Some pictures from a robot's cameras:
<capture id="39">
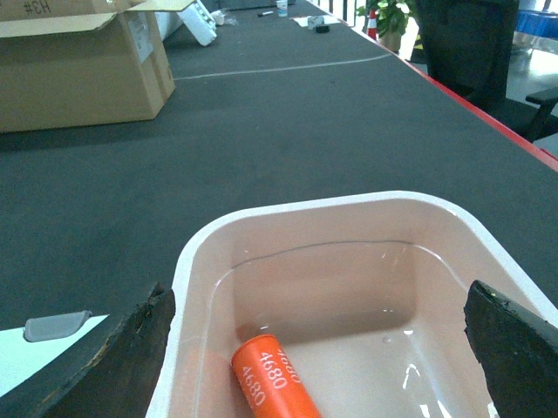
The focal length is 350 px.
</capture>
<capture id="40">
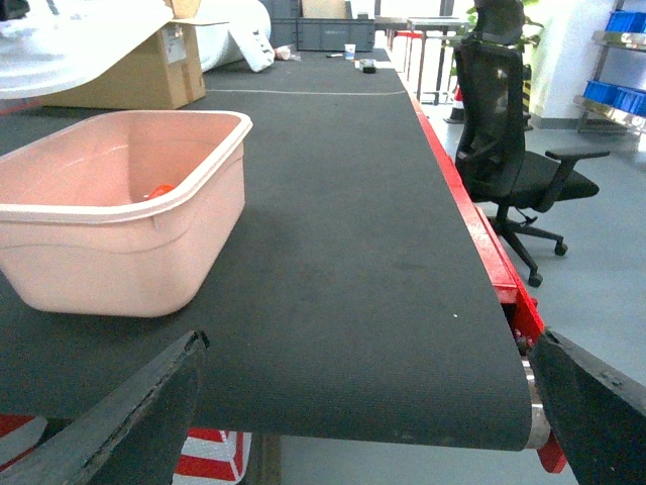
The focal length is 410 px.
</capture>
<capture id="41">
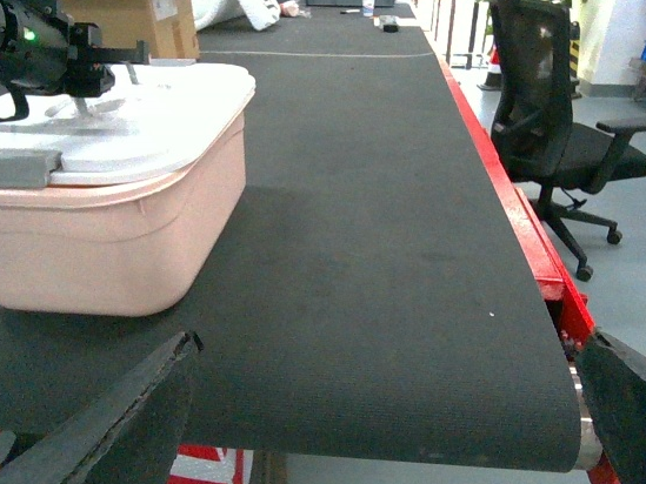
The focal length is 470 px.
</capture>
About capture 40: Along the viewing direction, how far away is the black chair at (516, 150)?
It's roughly 164.6 centimeters from the lens.
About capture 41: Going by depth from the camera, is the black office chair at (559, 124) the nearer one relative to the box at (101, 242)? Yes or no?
no
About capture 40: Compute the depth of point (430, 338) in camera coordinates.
It's roughly 41.4 centimeters from the lens.
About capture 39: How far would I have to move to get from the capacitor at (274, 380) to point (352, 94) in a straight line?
Around 83.8 centimeters.
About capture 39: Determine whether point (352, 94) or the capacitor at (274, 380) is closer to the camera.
The capacitor at (274, 380) is nearer the lens.
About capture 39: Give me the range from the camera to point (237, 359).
Approximately 30.6 centimeters.
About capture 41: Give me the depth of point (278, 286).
Somewhere near 48.0 centimeters.
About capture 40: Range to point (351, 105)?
Close to 134.9 centimeters.
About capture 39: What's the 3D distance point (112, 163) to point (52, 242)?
Close to 24.7 centimeters.
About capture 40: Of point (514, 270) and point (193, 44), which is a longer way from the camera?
Point (193, 44), it's more distant.
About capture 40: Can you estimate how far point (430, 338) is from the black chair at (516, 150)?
Straight line: 148.3 centimeters.
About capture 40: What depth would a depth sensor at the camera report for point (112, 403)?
The camera is 7.5 centimeters from point (112, 403).
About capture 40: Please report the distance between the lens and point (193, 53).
134.1 centimeters.
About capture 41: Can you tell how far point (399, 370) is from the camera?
38.8 centimeters from the camera.
